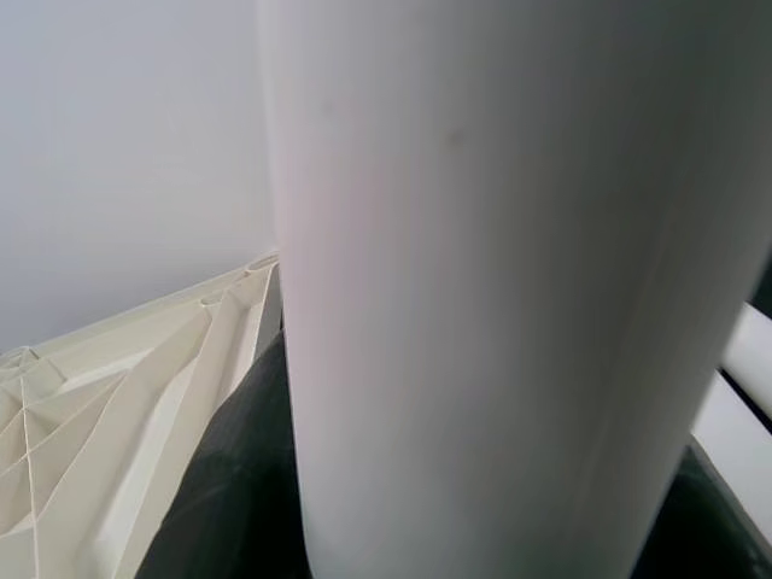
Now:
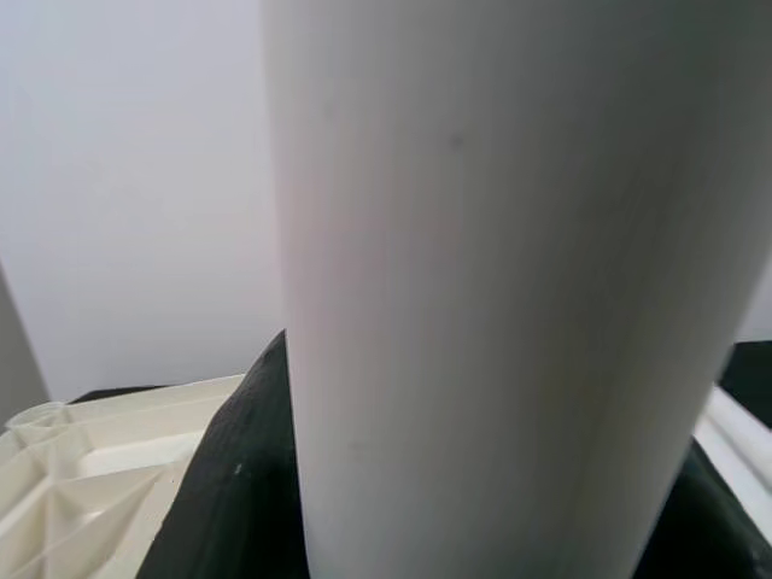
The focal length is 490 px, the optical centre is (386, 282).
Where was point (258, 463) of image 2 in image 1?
on the gripper
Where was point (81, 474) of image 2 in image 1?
[53, 396]
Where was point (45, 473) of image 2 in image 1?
[20, 401]
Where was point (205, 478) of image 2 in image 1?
on the gripper
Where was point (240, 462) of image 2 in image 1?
on the gripper
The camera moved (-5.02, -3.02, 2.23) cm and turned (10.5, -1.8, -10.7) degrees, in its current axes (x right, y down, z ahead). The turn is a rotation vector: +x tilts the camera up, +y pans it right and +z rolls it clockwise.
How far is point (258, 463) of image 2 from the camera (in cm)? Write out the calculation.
In image 1: it moves with the camera, so can't triangulate
Depth: about 5.9 cm
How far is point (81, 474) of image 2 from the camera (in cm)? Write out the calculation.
In image 1: (53, 396)
Lens distortion: small
Corrected for the turn = (53, 396) rotated by (-10.5, 1.8, 10.7) degrees = (35, 426)
Disparity in y = 426 - 474 = -48 px
Pixels from centre = 426 - 282 = 144 px
Depth = (focal length * move down - pixels from centre * move ahead) / disparity = (490 * (-3.02) - 144 * 2.23) / (-48) = (-1479.8 - 321.12) / (-48) = -1800.92 / (-48) = 37.5 cm
